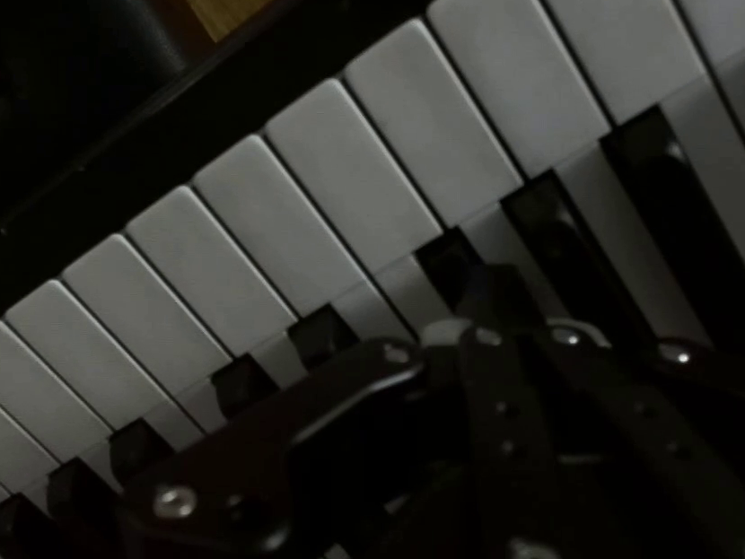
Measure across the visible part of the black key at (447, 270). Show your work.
Physical span ≈ 1.4 cm
Opposite edges: (430, 282), (476, 252)
Span in pixels = √((476 − 430)² + (282 − 252)²) = 55 px
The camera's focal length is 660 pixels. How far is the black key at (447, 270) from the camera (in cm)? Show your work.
Distance = focal length × physical span / span in pixels = 660 × 1.4 / 55 = 16.8 cm
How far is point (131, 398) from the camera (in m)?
0.194
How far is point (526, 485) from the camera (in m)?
0.080
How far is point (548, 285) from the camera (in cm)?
16.8
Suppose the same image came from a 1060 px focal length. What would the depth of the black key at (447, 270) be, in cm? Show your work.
Distance = focal length × physical span / span in pixels = 1060 × 1.4 / 55 = 27.0 cm
